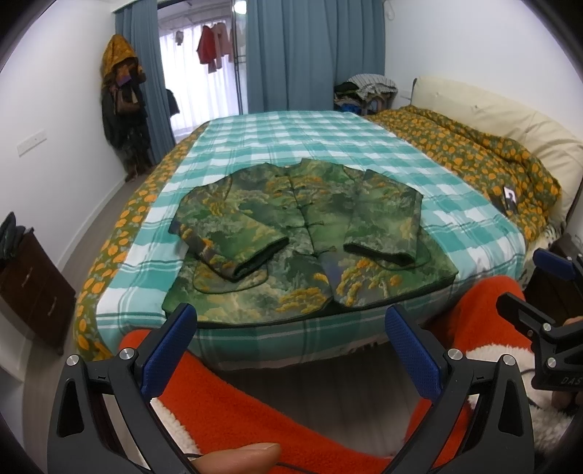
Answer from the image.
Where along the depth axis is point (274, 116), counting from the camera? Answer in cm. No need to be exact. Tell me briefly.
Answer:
Point (274, 116) has a depth from the camera of 155cm.
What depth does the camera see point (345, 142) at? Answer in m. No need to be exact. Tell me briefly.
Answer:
Seen from the camera, point (345, 142) lies at a depth of 1.06m.
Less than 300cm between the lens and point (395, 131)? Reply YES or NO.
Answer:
YES
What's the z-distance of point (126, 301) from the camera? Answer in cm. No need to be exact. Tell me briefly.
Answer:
Point (126, 301) has a depth from the camera of 37cm.
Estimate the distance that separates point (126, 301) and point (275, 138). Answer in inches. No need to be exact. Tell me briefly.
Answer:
From point (126, 301) to point (275, 138) it is 41in.
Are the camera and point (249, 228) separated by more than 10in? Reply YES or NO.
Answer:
YES
